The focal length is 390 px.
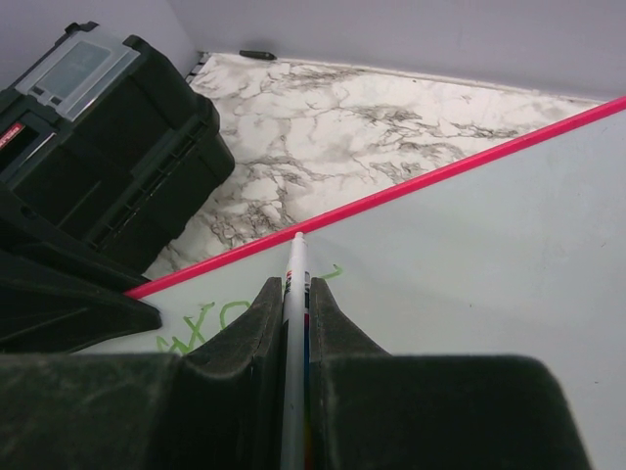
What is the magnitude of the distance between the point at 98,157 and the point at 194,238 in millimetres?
171

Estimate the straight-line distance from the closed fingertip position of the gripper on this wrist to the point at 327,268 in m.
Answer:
0.058

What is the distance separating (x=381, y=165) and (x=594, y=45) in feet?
0.891

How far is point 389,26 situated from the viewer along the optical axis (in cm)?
53.2

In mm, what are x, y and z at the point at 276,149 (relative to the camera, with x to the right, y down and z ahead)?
(-59, -132, 576)

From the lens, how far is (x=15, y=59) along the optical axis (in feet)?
1.712

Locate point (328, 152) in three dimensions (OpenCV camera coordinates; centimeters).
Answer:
(1.8, -12.1, 54.8)

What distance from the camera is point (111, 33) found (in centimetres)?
43.8

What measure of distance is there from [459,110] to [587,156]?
1.143 ft

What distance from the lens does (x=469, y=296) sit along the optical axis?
0.218 meters

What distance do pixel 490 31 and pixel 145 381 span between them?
56.2cm

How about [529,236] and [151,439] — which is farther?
[529,236]

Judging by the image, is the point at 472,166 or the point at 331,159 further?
the point at 331,159

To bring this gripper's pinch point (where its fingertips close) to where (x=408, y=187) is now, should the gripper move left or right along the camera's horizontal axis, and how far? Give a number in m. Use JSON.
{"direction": "right", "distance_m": 0.054}

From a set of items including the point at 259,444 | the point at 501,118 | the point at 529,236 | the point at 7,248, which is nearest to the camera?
the point at 259,444

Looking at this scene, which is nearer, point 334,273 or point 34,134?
point 334,273

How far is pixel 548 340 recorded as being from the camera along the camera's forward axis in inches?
9.32

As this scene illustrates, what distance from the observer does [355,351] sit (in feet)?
0.266

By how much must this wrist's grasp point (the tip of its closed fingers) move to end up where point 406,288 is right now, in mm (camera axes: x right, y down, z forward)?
(56, 9, 63)

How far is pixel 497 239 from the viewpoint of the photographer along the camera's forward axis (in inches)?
8.27

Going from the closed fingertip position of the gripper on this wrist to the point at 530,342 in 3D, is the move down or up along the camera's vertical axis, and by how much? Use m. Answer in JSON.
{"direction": "down", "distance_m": 0.045}

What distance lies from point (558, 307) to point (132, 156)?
1.413ft

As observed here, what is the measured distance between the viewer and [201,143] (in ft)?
1.567

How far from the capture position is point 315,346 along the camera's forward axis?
85 mm

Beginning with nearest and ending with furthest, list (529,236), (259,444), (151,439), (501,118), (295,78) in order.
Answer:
(151,439) < (259,444) < (529,236) < (501,118) < (295,78)

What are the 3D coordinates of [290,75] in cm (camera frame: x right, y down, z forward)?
(-4.1, -27.1, 64.4)
